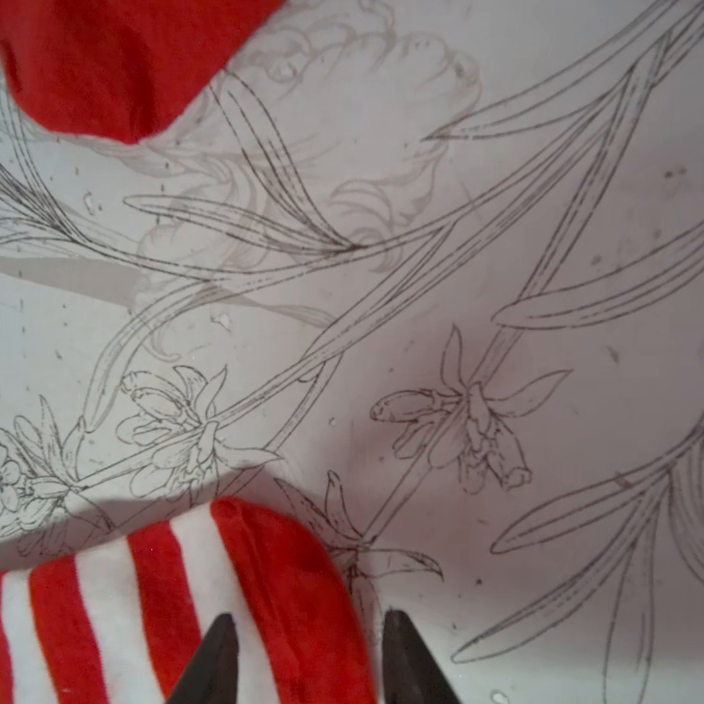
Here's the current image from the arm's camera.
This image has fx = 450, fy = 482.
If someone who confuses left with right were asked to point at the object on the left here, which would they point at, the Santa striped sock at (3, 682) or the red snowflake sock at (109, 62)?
The red snowflake sock
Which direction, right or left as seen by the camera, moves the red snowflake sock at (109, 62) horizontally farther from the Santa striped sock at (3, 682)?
Right
